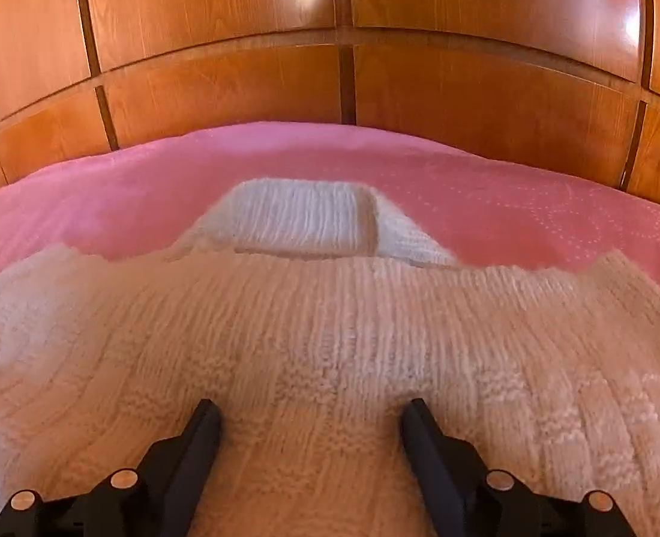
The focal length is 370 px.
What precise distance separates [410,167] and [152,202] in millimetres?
246

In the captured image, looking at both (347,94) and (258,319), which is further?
(347,94)

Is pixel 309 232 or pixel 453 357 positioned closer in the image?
pixel 453 357

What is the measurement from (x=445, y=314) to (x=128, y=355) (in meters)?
0.13

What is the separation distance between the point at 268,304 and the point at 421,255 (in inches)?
3.08

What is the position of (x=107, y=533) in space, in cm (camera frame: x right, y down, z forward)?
(-4.2, 4.8, 4.6)

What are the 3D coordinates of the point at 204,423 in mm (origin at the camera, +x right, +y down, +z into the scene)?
(-35, 43, 92)

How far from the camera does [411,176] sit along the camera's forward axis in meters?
0.33

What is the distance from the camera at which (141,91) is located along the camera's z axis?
46.0cm

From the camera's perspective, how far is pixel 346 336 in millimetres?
132

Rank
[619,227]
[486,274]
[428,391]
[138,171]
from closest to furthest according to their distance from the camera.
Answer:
[428,391]
[486,274]
[619,227]
[138,171]

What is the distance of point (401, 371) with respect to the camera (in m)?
0.12

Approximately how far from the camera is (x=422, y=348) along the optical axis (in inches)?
5.03

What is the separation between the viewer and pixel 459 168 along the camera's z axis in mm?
346

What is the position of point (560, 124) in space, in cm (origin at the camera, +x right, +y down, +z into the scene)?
(29.0, -19.2, 37.6)

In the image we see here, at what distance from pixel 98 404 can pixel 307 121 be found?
43.0cm

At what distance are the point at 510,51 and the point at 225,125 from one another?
15.22 inches

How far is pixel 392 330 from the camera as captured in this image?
0.14 meters

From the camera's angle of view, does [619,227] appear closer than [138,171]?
Yes

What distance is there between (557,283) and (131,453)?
0.19m

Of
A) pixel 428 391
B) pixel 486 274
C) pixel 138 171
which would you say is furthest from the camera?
pixel 138 171

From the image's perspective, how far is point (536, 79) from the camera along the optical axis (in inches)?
13.96

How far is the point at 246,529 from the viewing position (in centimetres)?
7.6
